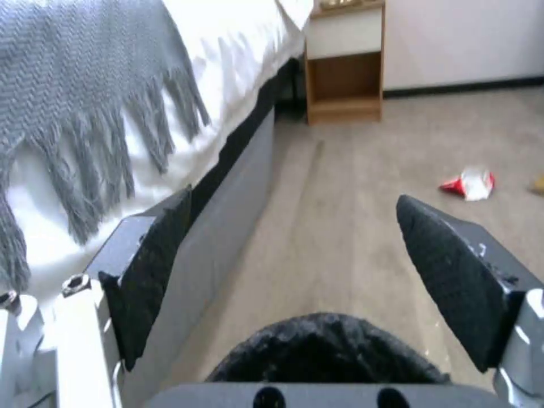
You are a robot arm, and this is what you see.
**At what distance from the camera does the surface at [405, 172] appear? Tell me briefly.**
It's 1061 millimeters away.

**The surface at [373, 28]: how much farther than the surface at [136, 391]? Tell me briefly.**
by 845 millimeters

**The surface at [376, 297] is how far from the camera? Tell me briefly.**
Approximately 662 millimeters.

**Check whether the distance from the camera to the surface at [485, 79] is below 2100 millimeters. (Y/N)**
Y

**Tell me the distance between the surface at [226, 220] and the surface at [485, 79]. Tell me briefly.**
That's roughly 1647 millimeters.

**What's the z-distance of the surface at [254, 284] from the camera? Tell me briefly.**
About 750 millimeters.

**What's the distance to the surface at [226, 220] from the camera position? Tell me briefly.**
Maybe 728 millimeters.

